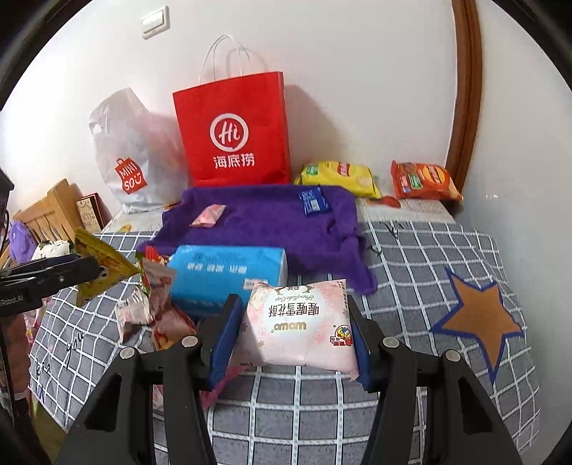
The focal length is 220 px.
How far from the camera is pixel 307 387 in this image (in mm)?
190

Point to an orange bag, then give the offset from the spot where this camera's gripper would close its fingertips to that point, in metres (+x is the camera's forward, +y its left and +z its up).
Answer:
(422, 181), offset (0.326, -0.320, 0.189)

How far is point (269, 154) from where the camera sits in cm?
42.7

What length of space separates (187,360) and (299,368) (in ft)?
0.588

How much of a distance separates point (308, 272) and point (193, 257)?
156 mm

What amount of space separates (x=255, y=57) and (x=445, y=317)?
61.8 centimetres

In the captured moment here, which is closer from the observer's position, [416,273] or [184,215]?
[416,273]

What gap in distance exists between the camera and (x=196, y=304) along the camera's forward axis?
9.04 inches

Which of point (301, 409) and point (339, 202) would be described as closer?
point (301, 409)

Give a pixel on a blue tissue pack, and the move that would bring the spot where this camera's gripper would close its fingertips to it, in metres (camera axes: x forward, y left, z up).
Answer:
[229, 275], offset (0.110, 0.070, 0.000)

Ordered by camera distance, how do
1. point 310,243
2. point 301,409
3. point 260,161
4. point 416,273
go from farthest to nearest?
1. point 260,161
2. point 310,243
3. point 416,273
4. point 301,409

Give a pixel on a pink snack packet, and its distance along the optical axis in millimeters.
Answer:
[300, 329], 89 millimeters

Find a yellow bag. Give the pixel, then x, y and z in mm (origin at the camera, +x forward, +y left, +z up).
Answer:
(340, 177), at (465, -109, 146)

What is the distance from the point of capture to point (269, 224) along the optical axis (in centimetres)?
40.0

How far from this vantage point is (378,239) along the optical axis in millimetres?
351

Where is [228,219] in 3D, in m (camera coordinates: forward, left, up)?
(0.421, 0.122, 0.047)

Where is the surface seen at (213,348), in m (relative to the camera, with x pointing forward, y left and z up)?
(0.074, 0.030, -0.040)

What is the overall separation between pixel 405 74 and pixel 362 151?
0.249 meters

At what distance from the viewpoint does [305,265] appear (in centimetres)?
29.7

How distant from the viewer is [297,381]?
0.649 ft

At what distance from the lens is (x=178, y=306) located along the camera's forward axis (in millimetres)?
235
